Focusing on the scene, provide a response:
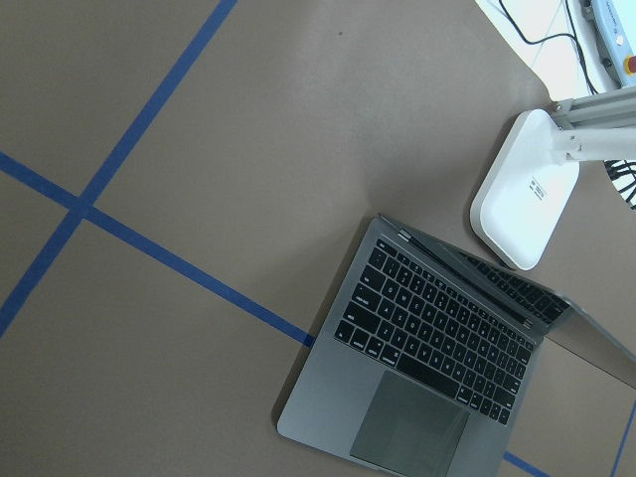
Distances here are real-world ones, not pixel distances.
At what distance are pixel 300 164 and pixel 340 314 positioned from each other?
0.454ft

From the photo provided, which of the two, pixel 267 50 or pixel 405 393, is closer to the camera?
pixel 267 50

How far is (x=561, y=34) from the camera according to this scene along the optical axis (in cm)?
75.5

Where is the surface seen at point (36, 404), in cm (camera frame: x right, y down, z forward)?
(-18.6, 10.9, 30.4)

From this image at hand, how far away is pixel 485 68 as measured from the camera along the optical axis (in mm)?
508

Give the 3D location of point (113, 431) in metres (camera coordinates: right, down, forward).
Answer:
(-0.146, 0.137, 0.329)

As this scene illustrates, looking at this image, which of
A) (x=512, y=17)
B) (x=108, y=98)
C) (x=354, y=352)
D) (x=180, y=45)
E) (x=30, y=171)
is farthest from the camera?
(x=512, y=17)

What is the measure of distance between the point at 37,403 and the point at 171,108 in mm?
222

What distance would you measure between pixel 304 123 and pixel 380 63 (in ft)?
0.341

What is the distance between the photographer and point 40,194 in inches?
11.79

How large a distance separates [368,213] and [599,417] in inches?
19.89

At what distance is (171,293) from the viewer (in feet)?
1.131

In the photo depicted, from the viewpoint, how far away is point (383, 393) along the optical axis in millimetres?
445

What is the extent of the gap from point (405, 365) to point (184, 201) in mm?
266

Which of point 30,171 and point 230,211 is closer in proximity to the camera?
point 30,171

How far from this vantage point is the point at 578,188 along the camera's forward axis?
0.608 metres

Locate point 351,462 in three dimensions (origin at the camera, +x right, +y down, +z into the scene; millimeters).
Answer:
(32, 211, 437)

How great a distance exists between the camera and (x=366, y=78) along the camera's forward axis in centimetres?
42.7

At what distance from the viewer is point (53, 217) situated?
30.4cm

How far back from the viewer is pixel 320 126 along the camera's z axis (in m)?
0.404

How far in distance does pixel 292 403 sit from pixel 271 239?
143mm

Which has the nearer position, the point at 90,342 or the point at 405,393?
the point at 90,342

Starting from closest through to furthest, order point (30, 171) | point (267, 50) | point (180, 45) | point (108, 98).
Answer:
1. point (30, 171)
2. point (108, 98)
3. point (180, 45)
4. point (267, 50)
